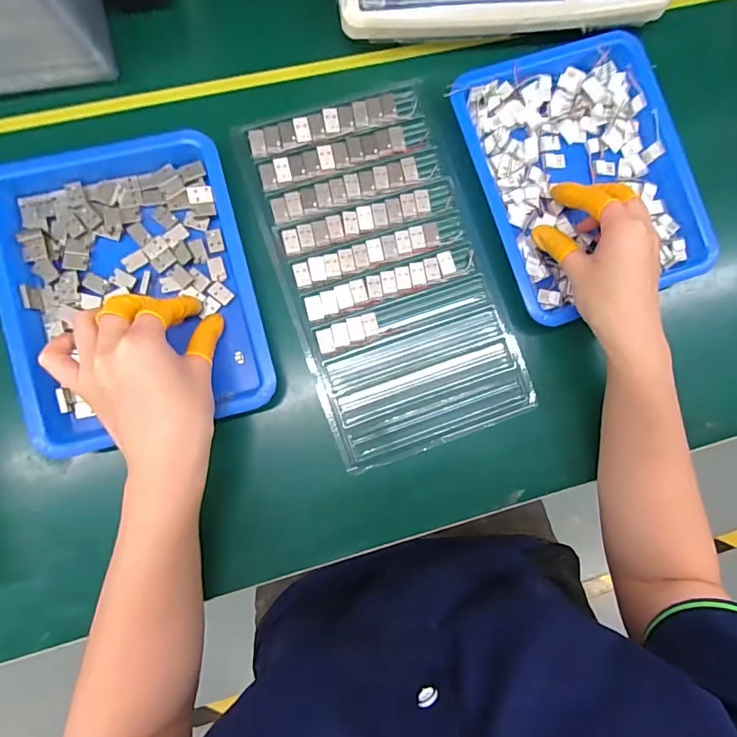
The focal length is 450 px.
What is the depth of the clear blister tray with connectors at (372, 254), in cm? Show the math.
Edges: (323, 107), (445, 442)
True span: about 29.1 cm
Span in pixels = sqrt((445 - 323)^2 + (442 - 107)^2) = 357 px
Distance = focal length * true span / span in pixels = 450 * 29.1 / 357 = 36.7 cm
